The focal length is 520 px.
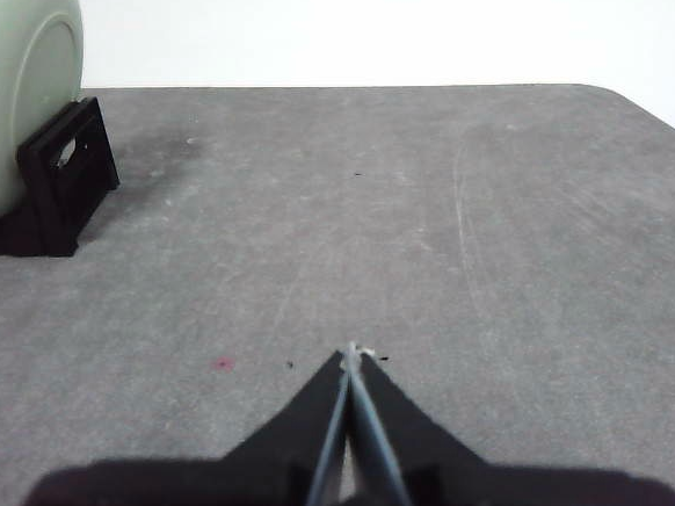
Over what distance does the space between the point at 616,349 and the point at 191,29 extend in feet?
2.01

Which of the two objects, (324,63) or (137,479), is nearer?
(137,479)

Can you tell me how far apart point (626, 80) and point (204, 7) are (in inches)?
22.44

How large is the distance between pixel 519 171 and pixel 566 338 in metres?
0.24

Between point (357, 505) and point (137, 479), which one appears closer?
point (137, 479)

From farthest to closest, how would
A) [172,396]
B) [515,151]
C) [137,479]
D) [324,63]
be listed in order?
1. [324,63]
2. [515,151]
3. [172,396]
4. [137,479]

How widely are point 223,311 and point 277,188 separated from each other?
171 mm

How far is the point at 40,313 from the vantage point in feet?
1.06

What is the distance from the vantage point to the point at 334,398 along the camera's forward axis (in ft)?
0.33

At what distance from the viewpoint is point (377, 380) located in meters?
0.11

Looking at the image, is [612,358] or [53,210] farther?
[53,210]

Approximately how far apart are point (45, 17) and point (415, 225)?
0.933ft

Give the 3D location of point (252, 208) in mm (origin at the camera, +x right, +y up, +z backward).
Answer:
(-71, 37, -436)

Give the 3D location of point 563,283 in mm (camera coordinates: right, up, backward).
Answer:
(151, -21, -345)

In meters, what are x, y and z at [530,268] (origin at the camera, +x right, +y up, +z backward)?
(0.135, -0.011, -0.361)

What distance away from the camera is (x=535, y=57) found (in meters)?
0.70

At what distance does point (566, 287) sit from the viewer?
34.2 cm

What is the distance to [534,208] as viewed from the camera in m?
0.43

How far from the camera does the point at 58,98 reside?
0.39 meters

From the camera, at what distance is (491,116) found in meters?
0.62

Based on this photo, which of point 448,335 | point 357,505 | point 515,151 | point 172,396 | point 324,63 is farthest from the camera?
point 324,63

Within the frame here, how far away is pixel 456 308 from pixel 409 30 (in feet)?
1.58

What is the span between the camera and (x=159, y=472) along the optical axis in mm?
56
